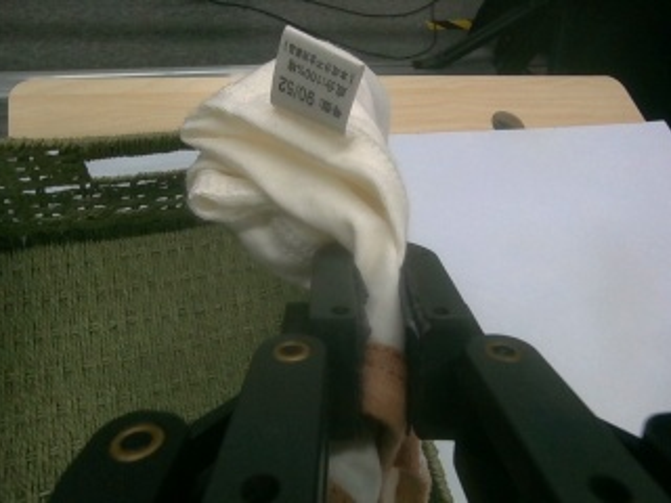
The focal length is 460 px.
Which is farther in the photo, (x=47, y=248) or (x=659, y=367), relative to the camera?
(x=659, y=367)

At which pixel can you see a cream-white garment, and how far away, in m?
(302, 189), 0.097 m

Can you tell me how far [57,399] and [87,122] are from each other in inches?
10.29

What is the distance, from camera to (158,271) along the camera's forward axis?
0.359 m

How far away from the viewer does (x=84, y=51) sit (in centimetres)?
124.7

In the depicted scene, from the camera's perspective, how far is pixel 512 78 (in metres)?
0.624

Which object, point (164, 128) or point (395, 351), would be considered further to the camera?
point (164, 128)

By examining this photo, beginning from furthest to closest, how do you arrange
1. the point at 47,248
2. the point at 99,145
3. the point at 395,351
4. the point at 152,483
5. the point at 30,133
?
the point at 30,133, the point at 47,248, the point at 99,145, the point at 395,351, the point at 152,483

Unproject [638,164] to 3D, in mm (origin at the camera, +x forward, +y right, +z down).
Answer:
(583, 386, -111)

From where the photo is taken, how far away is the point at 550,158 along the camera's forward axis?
54.6 centimetres

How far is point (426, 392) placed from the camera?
0.255ft

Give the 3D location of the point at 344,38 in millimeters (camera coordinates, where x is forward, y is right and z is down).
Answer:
(1539, 32, -721)

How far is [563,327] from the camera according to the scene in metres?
0.452

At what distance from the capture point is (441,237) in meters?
0.456

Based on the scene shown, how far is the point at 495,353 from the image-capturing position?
0.071m

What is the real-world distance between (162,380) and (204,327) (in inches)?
1.89

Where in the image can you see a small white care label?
[317,80]

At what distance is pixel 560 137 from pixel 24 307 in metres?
0.590

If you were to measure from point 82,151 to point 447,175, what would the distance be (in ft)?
1.149
